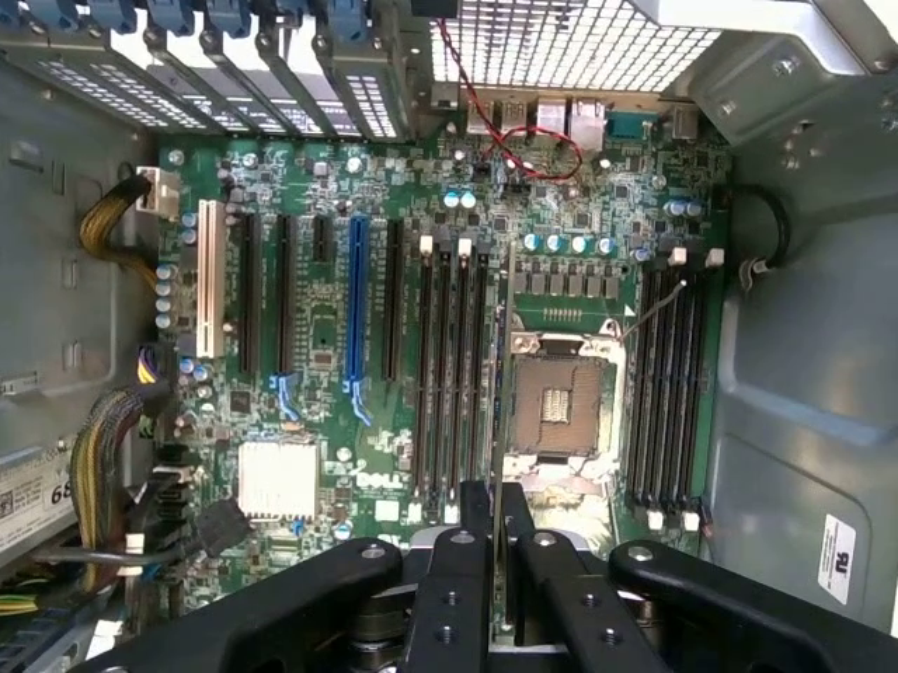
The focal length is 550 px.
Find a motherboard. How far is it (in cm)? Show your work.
Position in the image: (394, 323)
Edges: (175, 372), (716, 343)
Apparent span = sqrt((716 - 175)^2 + (372 - 343)^2) = 542 px
Real span ≈ 30.9 cm
Distance = focal length * real span / apparent span = 550 * 30.9 / 542 = 31.4 cm
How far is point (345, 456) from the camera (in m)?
0.32
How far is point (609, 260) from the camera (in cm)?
31.1
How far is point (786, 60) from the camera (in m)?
0.19
